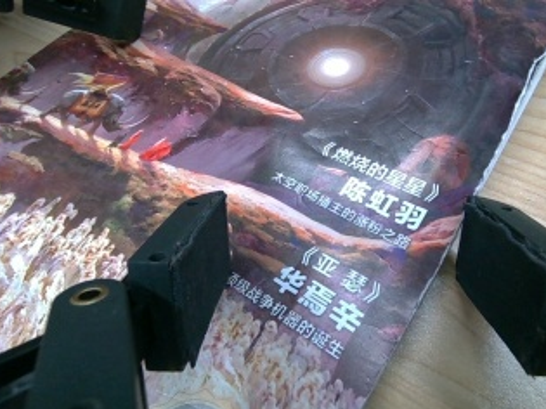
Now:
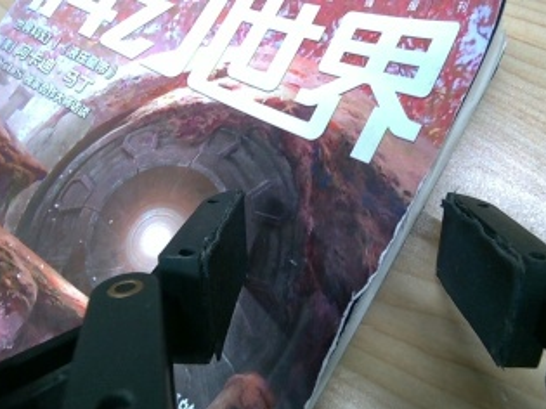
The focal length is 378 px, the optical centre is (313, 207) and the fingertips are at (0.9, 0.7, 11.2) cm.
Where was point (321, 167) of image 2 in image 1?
[483, 7]
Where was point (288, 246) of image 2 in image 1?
[461, 54]
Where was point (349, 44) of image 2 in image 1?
out of view
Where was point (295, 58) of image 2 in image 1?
out of view
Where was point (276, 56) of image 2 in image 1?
out of view
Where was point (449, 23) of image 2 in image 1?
out of view
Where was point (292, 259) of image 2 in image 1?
[466, 60]
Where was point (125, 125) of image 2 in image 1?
[299, 4]
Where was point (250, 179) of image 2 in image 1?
[416, 25]
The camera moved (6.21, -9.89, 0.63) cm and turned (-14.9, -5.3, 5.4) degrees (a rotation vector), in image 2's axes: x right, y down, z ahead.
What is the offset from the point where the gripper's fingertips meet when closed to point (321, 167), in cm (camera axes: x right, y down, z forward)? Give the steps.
Match in image 1: (483, 7)
Lens distortion: small
Corrected for the turn = (483, 7) rotated by (14.9, 5.3, -5.4) degrees = (540, -183)
Shift in y = -183 - 167 = -350 px
Pixels from centre = -183 - 207 = -390 px
Depth = (focal length · move down - pixels from centre · move ahead) / shift = (378 · (-9.89) - (-390) · 0.63) / (-350) = (-3738.42 - (-245.7)) / (-350) = -3492.72 / (-350) = 10.0 cm
Right of the camera = (x - centre x) · depth / focal length = (321 - 313) · 10.0 / 378 = 0.2 cm
Down from the camera = (y - centre y) · depth / focal length = (167 - 207) · 10.0 / 378 = -1.1 cm
From the fingertips = (right, down, depth) - fingertips = (0.2, -1.1, 10.0) - (0.9, 0.7, 11.2) = (-0.7, -1.8, -1.2) cm
Between the fingers? no
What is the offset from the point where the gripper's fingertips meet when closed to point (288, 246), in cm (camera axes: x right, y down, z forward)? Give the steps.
Match in image 1: (461, 54)
Lens distortion: small
Corrected for the turn = (461, 54) rotated by (14.9, 5.3, -5.4) degrees = (509, -107)
Shift in y = -107 - 246 = -353 px
Pixels from centre = -107 - 207 = -314 px
Depth = (focal length · move down - pixels from centre · move ahead) / shift = (378 · (-9.89) - (-314) · 0.63) / (-353) = (-3738.42 - (-197.82)) / (-353) = -3540.6 / (-353) = 10.0 cm
Right of the camera = (x - centre x) · depth / focal length = (288 - 313) · 10.0 / 378 = -0.7 cm
Down from the camera = (y - centre y) · depth / focal length = (246 - 207) · 10.0 / 378 = 1.0 cm
From the fingertips = (right, down, depth) - fingertips = (-0.7, 1.0, 10.0) - (0.9, 0.7, 11.2) = (-1.6, 0.3, -1.2) cm
Between the fingers? yes
